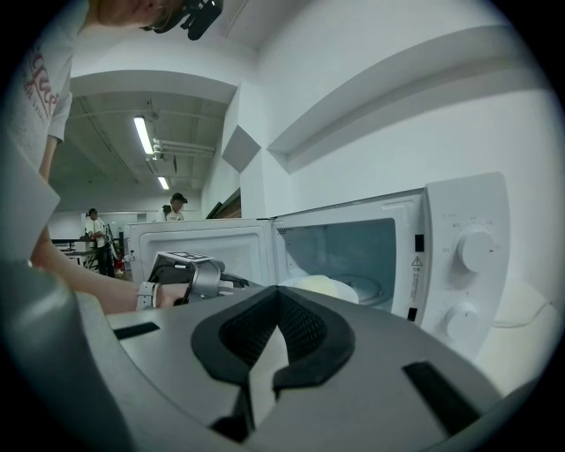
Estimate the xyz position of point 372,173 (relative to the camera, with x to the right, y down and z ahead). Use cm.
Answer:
(36.3, -18.7, 44.6)

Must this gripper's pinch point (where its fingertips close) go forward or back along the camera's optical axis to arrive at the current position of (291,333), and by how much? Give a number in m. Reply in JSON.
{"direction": "back", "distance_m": 0.023}

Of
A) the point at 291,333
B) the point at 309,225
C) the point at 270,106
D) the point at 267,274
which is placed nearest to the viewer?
the point at 291,333

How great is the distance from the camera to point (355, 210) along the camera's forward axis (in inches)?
7.73

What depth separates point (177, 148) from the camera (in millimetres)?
2285

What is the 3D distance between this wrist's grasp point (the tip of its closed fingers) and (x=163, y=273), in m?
0.14

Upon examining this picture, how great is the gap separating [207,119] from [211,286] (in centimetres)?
318.4

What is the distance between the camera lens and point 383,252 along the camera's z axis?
362 mm

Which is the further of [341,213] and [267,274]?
[267,274]

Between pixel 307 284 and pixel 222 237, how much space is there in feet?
0.72

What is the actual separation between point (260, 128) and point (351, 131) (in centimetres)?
56.7

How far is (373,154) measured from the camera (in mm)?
433

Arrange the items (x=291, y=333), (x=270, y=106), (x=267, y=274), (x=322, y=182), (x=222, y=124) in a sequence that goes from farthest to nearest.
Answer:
(x=222, y=124) → (x=270, y=106) → (x=322, y=182) → (x=267, y=274) → (x=291, y=333)

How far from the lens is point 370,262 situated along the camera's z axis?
394mm

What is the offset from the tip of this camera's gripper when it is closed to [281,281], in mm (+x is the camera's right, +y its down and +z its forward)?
(9, 119, 257)

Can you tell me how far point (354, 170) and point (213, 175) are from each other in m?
2.98

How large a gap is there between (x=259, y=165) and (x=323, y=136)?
0.41 m

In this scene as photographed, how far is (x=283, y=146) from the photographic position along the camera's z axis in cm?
76.8

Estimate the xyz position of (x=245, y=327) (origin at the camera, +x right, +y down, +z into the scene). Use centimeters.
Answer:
(-2.1, 6.6, 6.8)

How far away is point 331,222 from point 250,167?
836 mm

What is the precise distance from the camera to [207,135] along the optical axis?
2.52 m

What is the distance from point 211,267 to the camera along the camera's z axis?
0.486 ft

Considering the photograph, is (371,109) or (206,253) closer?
(206,253)

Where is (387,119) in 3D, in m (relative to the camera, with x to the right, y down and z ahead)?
(0.417, -0.397, 0.361)

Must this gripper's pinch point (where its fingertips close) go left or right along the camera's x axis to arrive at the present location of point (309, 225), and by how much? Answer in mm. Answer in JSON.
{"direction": "right", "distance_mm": 68}

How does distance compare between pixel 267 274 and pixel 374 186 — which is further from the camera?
pixel 374 186

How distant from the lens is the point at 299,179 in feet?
2.56
